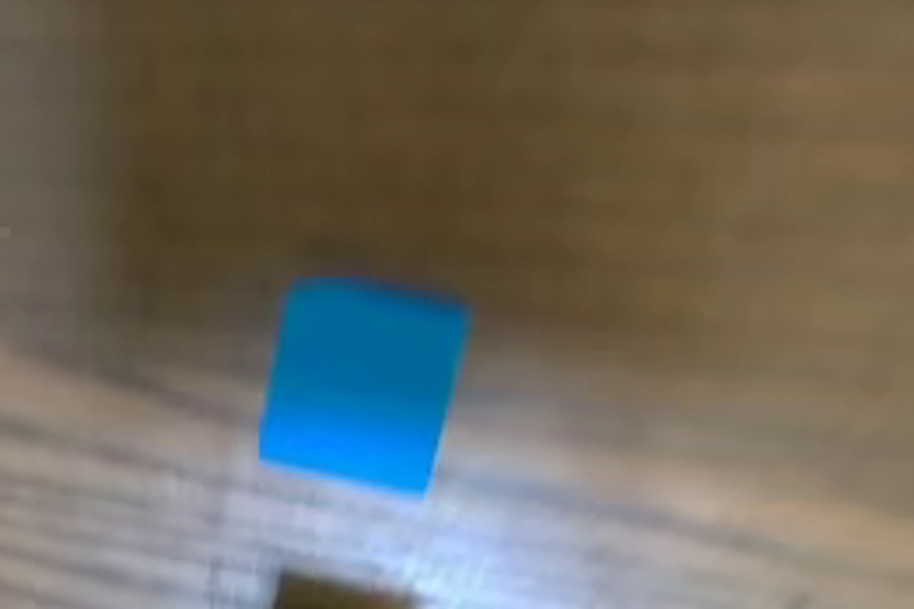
[request] Would you mind estimating how wide the blue cube is?
[A] 1 inch
[B] 6 inches
[C] 3 inches
[D] 2 inches
[reply] A
